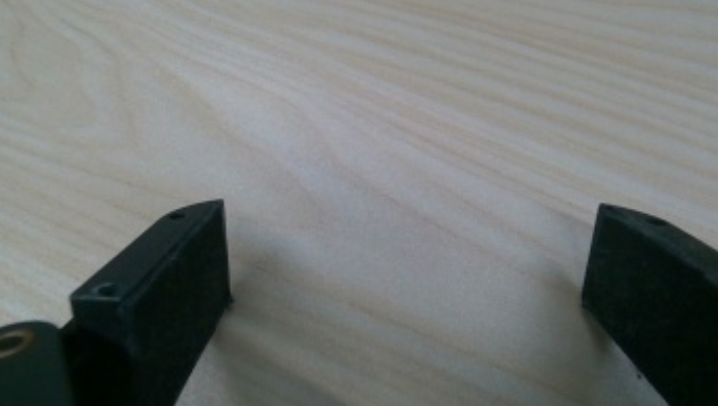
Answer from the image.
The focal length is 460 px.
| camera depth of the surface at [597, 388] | 9.1 centimeters |
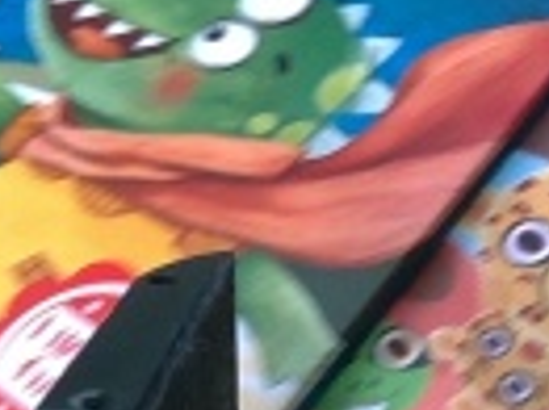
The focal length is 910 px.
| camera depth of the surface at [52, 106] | 16.5 centimeters |
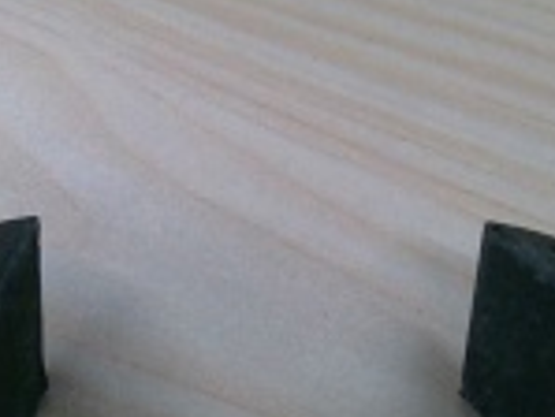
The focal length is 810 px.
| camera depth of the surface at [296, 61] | 13.5 centimeters |
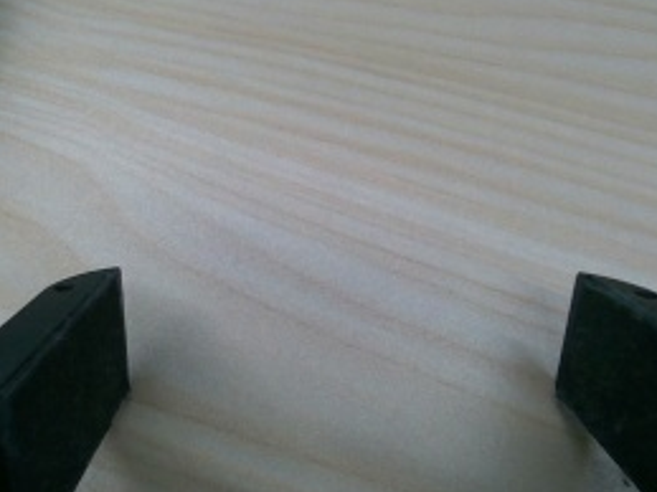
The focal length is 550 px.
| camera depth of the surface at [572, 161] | 12.9 centimeters |
